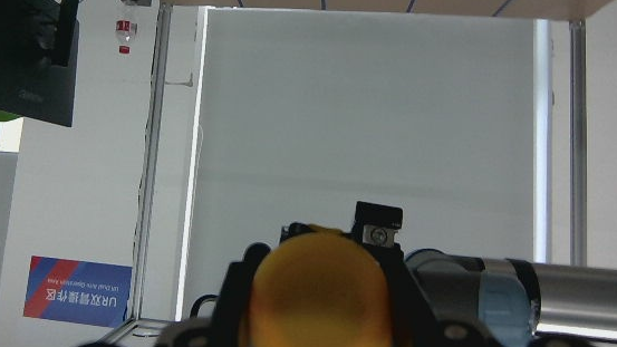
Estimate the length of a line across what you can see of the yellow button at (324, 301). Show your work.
Actual size ≈ 3.9 cm
Edges: (250, 301), (388, 301)
Size in pixels = 388 - 250 = 138 px
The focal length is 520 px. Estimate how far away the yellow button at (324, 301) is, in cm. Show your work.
Distance from the camera = focal length * actual size / size in pixels = 520 * 3.9 / 138 = 14.7 cm
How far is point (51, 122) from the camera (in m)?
1.337
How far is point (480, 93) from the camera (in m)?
2.382
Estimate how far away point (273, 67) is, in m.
2.510
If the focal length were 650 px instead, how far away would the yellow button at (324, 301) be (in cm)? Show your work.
Distance from the camera = focal length * actual size / size in pixels = 650 * 3.9 / 138 = 18.4 cm
